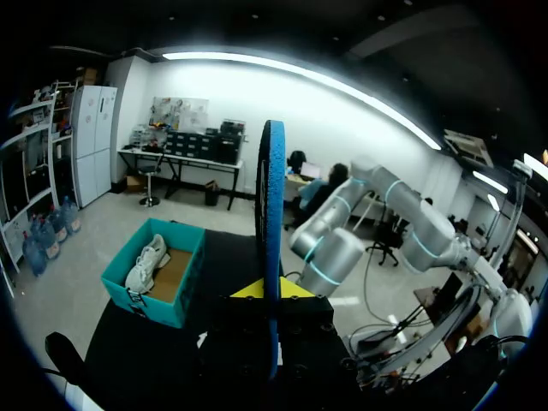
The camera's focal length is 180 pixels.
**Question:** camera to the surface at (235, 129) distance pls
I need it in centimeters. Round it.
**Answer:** 249cm

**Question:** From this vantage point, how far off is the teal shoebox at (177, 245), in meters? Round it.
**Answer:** 0.75m

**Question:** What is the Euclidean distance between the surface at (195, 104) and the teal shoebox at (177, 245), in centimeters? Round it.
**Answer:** 281cm

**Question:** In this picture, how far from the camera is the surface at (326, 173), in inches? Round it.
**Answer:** 126in

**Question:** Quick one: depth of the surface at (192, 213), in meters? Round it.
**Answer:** 2.50m

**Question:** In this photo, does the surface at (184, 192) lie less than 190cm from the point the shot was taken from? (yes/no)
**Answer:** no

